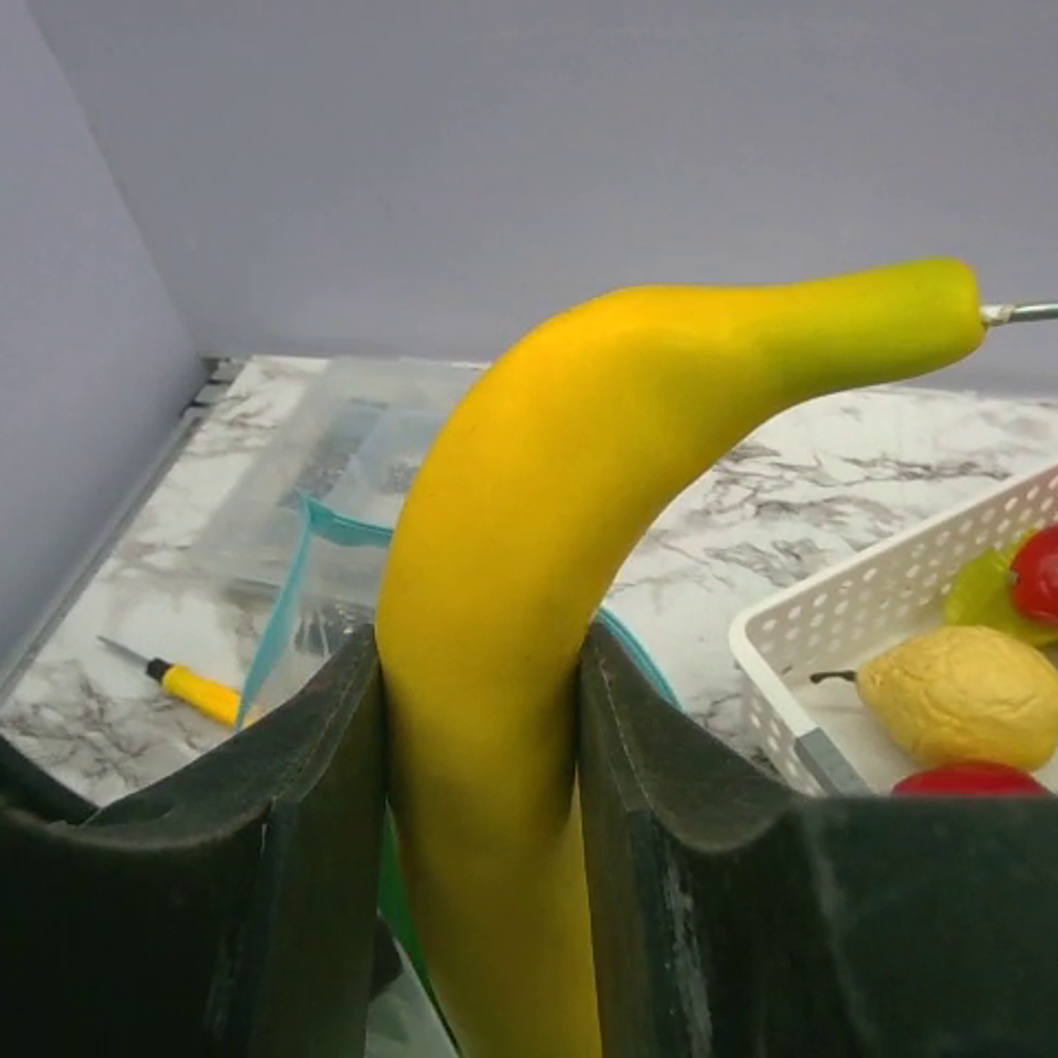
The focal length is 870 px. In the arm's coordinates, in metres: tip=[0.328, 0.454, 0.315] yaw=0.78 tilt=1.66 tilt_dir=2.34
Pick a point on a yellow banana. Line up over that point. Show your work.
Yellow banana: pixel (574, 574)
Spot straight below the gripper: (488, 648)
Error right in the picture ≈ 0.018 m
Error up in the picture ≈ -0.014 m (measured parallel to the ground, though from here the point appears above the landing spot)
Picture right, in the arm's axes = (cos(yaw), sin(yaw)) = (cos(0.78), sin(0.78)) = (0.711, 0.703)
Picture up, in the arm's axes = (-sin(yaw), cos(yaw)) = (-0.703, 0.711)
Move = error right × picture right + error up × picture up = 0.018 × (0.711, 0.703) + (-0.014) × (-0.703, 0.711) = (0.023, 0.003) m
Target = tip + move = (0.328, 0.454) + (0.023, 0.003) = (0.351, 0.457) m
Length of the move = √(0.023² + 0.003²) = 0.023 m
Lined up to begin with (within 0.02 m)? 0.023 ≥ 0.02, so no
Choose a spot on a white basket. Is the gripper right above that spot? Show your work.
White basket: pixel (849, 607)
Spot straight below the gripper: (488, 648)
Error right in the picture ≈ 0.135 m
Error up in the picture ≈ 0.190 m
Picture right, in the arm's axes = (cos(yaw), sin(yaw)) = (cos(0.78), sin(0.78)) = (0.711, 0.703)
Picture up, in the arm's axes = (-sin(yaw), cos(yaw)) = (-0.703, 0.711)
Move = error right × picture right + error up × picture up = 0.135 × (0.711, 0.703) + 0.190 × (-0.703, 0.711) = (-0.038, 0.230) m
Target = tip + move = (0.328, 0.454) + (-0.038, 0.230) = (0.290, 0.684) m
Length of the move = √((-0.038)² + 0.230²) = 0.233 m
Lined up (within 0.02 m)? 0.233 ≥ 0.02, so no
